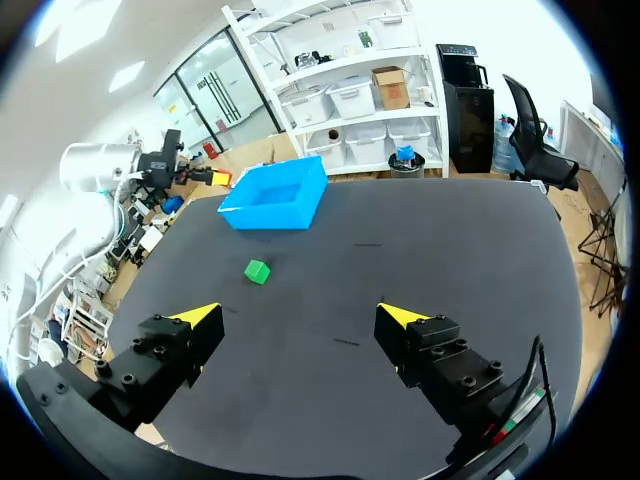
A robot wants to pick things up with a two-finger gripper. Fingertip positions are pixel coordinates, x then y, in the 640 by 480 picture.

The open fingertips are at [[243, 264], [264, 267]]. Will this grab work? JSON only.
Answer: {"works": false, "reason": "finger_hits_object"}

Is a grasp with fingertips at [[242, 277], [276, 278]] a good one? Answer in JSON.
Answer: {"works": true}

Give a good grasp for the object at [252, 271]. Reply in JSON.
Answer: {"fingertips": [[255, 289], [268, 261]]}

